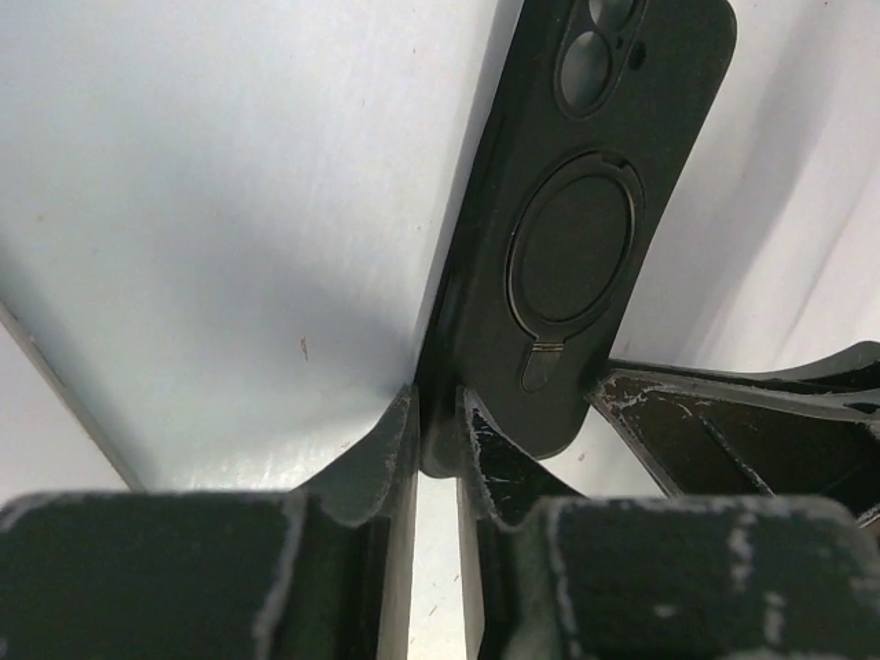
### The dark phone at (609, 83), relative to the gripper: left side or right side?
right

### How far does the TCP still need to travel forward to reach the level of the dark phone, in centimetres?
5

